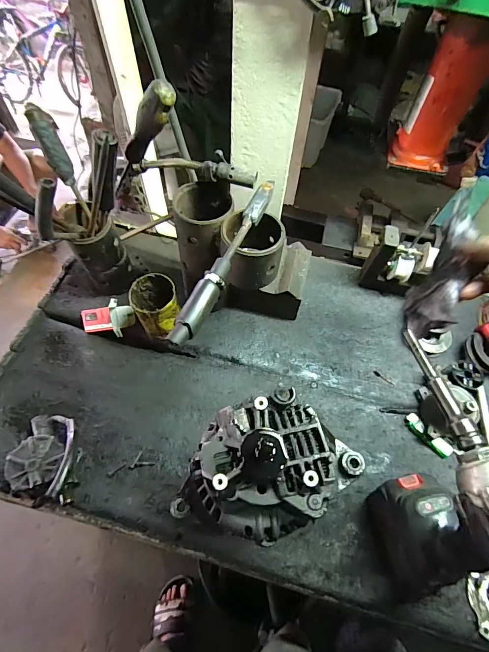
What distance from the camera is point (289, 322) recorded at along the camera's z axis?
0.68 meters

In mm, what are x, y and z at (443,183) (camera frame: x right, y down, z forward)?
(1180, -845, 2105)

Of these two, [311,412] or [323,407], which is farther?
[323,407]

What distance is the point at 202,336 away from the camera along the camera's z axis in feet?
2.17

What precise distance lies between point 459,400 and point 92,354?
0.63 m

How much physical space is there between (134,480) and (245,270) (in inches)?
14.19

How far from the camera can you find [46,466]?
0.51m

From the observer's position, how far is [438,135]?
0.72 metres

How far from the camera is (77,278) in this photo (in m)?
0.70

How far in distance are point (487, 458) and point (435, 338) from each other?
405 mm

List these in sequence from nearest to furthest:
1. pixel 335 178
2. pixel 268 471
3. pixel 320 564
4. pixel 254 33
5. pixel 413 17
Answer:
pixel 268 471
pixel 320 564
pixel 254 33
pixel 413 17
pixel 335 178

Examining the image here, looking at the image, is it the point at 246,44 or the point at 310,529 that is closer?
the point at 310,529

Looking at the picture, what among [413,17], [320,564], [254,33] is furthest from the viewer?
[413,17]

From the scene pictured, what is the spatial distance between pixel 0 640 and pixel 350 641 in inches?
40.34

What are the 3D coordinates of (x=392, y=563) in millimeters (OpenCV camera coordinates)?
(202, 323, 483)

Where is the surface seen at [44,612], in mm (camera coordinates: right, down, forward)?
(-614, 881, 1089)

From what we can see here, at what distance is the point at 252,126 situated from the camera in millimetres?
690

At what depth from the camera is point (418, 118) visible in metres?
0.70

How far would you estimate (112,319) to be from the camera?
0.64 metres

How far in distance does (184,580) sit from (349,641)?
50.8cm

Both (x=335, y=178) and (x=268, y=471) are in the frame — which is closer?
(x=268, y=471)

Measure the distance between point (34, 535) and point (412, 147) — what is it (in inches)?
60.63

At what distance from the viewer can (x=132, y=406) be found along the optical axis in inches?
23.77
